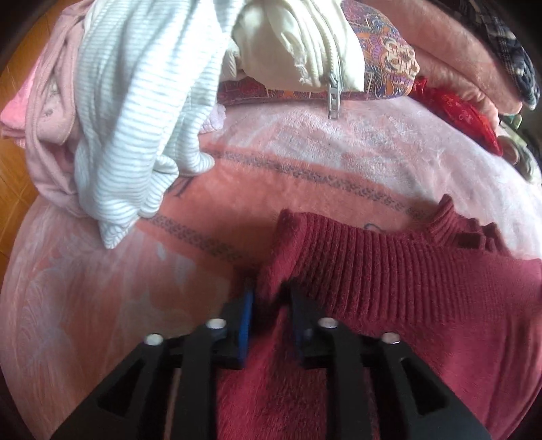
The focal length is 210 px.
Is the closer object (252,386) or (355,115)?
(252,386)

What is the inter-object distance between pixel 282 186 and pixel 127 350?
207 mm

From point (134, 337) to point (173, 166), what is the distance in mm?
159

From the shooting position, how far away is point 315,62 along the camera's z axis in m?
0.137

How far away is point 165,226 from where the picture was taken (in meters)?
0.183

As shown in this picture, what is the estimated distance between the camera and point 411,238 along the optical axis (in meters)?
0.144

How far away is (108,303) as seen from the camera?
14.6 centimetres

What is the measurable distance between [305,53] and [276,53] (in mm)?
25

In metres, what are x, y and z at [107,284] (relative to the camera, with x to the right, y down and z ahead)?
(-0.162, 0.053, 0.156)

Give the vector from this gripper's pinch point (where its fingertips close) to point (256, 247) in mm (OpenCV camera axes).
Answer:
(-10, -21, 33)

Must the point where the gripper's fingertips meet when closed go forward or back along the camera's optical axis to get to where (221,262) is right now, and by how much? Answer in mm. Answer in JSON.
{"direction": "forward", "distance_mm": 29}

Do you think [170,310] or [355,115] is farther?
[355,115]

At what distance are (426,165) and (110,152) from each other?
0.338m

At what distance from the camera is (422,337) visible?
0.092 m

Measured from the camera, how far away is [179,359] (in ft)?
0.213

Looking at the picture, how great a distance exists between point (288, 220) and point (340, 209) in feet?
0.193

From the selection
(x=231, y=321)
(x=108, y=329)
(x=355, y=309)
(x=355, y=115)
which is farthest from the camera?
(x=355, y=115)

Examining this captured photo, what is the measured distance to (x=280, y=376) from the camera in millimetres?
97

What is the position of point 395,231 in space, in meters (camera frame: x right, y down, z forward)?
(0.109, 0.001, 0.159)

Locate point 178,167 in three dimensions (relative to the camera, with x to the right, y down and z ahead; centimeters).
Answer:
(-9.1, -6.2, 18.5)

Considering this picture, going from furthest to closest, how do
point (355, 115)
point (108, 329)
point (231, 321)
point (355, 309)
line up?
1. point (355, 115)
2. point (108, 329)
3. point (355, 309)
4. point (231, 321)

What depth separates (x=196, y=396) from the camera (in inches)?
1.65

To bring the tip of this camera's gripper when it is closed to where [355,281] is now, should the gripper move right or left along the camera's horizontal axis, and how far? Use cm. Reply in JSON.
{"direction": "right", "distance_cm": 5.4}

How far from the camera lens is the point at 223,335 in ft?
0.237

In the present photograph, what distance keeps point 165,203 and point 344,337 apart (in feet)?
0.662

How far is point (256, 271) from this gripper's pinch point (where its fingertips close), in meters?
0.026

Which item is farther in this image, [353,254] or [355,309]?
[353,254]
